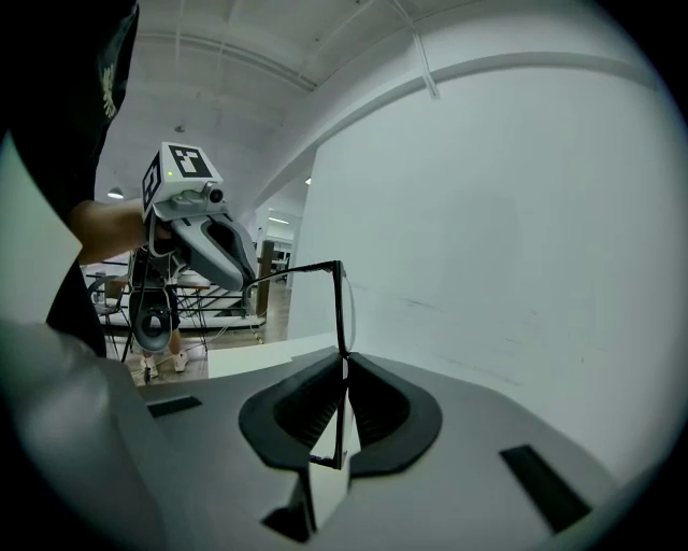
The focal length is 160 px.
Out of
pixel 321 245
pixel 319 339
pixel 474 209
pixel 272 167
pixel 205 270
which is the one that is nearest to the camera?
pixel 205 270

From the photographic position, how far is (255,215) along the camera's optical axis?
4500 mm

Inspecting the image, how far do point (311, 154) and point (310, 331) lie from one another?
1623 millimetres

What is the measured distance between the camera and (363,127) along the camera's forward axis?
2.674 ft

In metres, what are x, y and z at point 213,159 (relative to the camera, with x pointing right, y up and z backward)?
(-3.850, 3.331, -3.321)

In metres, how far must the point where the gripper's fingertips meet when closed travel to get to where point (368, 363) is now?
0.024

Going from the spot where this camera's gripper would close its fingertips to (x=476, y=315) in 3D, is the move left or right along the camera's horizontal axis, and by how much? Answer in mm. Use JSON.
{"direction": "right", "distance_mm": 402}

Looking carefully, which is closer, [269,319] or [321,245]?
[321,245]

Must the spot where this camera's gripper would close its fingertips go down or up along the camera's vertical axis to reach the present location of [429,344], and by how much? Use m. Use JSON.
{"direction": "down", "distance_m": 0.192}

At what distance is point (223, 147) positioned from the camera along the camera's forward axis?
295.7cm

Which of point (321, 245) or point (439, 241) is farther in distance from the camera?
point (321, 245)

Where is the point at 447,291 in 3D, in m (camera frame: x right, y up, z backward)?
(0.333, -0.054, -0.481)

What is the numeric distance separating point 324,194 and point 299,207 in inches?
165.36

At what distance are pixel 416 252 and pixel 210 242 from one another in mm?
593

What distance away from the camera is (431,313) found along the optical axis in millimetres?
513

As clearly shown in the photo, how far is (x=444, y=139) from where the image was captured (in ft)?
1.564

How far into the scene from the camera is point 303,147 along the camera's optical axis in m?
1.332

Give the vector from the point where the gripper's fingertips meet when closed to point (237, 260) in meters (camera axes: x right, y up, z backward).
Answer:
(-0.120, 0.069, -0.061)

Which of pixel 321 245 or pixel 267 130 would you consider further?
pixel 267 130

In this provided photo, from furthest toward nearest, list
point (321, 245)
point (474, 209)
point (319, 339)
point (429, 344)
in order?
point (321, 245) → point (319, 339) → point (429, 344) → point (474, 209)

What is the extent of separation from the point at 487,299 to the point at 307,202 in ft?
4.278

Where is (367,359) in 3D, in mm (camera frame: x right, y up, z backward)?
(14, -55, -98)

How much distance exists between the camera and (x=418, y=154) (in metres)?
0.564

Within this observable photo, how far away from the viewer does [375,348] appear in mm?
672

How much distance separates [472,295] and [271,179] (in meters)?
2.772

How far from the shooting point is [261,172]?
290.5 centimetres

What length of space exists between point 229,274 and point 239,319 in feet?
8.970
